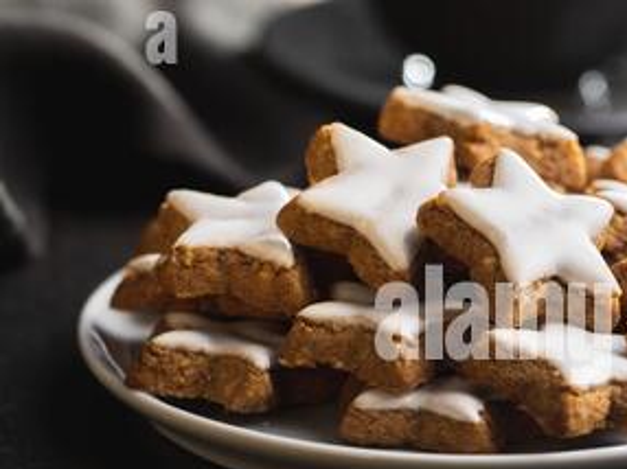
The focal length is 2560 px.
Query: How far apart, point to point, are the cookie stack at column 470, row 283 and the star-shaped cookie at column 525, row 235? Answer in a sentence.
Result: The 3D distance between the cookie stack at column 470, row 283 and the star-shaped cookie at column 525, row 235 comes to 2.0 cm.
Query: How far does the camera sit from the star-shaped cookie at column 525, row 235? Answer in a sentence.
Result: Seen from the camera, the star-shaped cookie at column 525, row 235 lies at a depth of 62.2 cm.
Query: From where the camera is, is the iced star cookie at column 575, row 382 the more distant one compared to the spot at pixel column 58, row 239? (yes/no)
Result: No
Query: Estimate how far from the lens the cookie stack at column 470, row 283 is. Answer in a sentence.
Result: In camera coordinates, the cookie stack at column 470, row 283 has a depth of 63.0 cm.
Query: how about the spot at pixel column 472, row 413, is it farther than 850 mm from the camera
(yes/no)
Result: No
